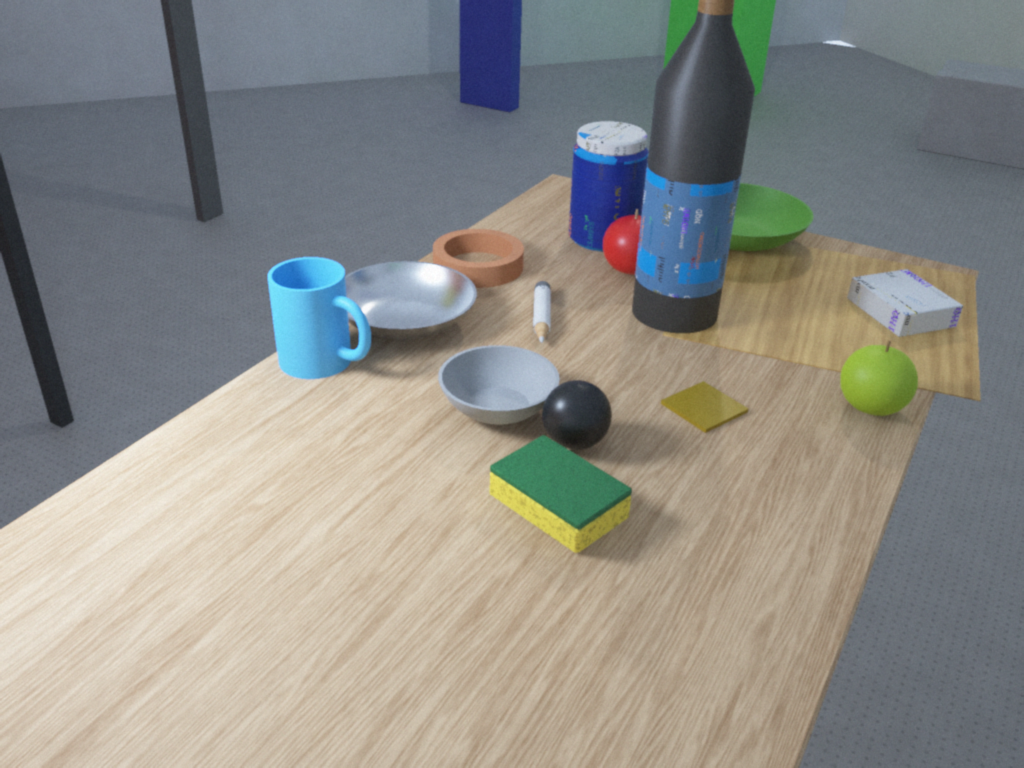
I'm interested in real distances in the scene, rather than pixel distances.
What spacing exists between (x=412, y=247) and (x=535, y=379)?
2021 mm

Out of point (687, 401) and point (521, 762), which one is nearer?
point (521, 762)

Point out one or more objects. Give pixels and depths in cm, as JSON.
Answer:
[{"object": "bottle", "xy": [693, 175], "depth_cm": 85.6}]

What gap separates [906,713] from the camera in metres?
1.451

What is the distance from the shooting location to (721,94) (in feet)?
2.682

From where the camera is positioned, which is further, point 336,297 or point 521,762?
point 336,297

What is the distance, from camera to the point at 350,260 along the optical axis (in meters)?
2.714

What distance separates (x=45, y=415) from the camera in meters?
2.043

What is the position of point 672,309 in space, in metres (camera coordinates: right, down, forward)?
(0.157, -0.073, 0.931)

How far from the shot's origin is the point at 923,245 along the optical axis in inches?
114.32

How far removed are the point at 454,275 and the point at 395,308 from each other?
7.0cm

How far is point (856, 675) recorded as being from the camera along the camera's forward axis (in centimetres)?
150.9

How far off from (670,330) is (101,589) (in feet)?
1.847

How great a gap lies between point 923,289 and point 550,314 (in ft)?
1.275

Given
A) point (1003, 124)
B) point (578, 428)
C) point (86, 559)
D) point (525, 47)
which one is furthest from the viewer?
point (525, 47)

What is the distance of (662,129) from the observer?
0.854m

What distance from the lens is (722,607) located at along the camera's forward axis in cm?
63.8

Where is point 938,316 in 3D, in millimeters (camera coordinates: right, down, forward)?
(427, -68, 952)
